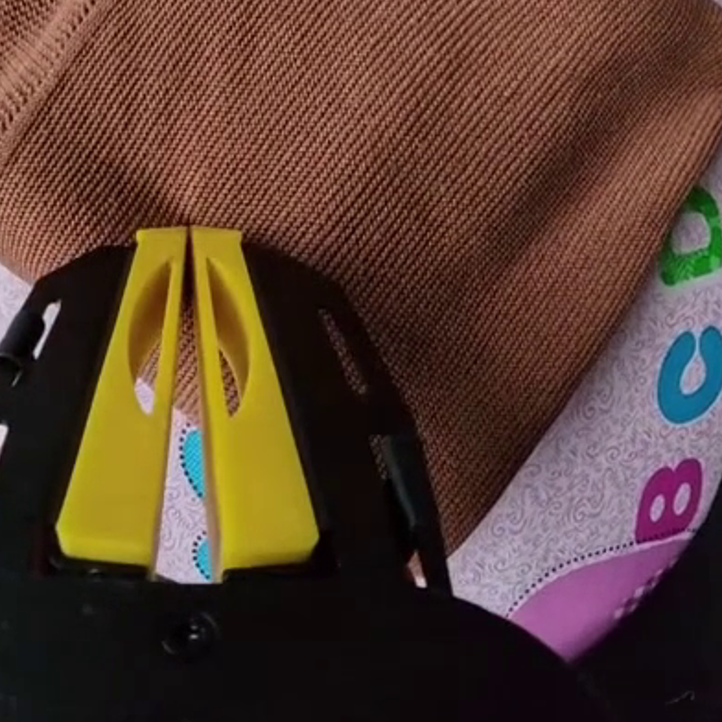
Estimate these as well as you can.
Operator: Estimate how far the spot at pixel column 279, row 124 lies from the spot at pixel column 161, row 15 in the physical scene.
Robot: 2.1 in
Operator: Could you estimate how far the spot at pixel column 185, row 461 is from the camera?
Robot: 8.0 in
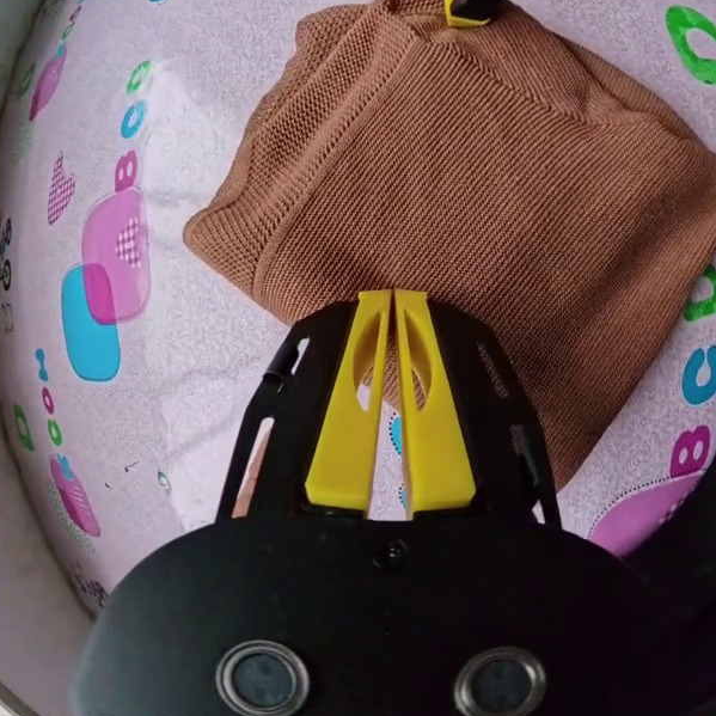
Operator: Estimate how far the spot at pixel column 231, row 347 lies from the spot at pixel column 232, row 264 in the physical scene.
Robot: 3.1 in
Operator: Could you estimate how far the spot at pixel column 337, row 423 is from the camera?
Robot: 3.2 in
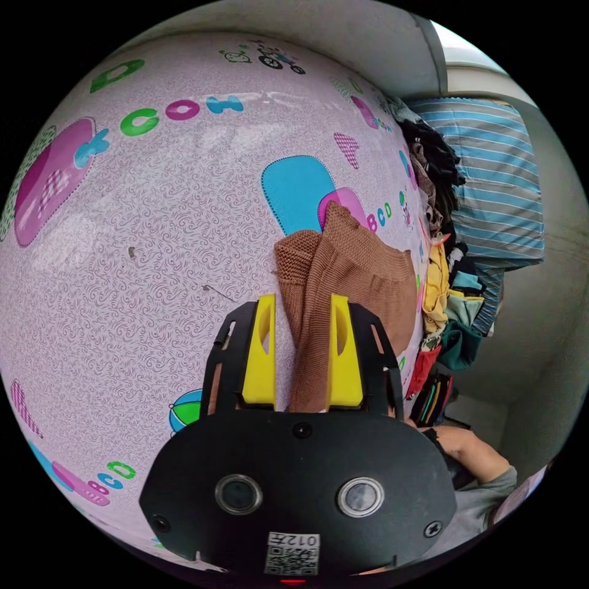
Operator: Estimate how far the spot at pixel column 174, row 370 lies from the spot at pixel column 369, row 194 in the physical scene.
Robot: 16.0 in
Operator: Could you estimate how far the spot at pixel column 174, row 370 is from the camera?
Robot: 4.8 in
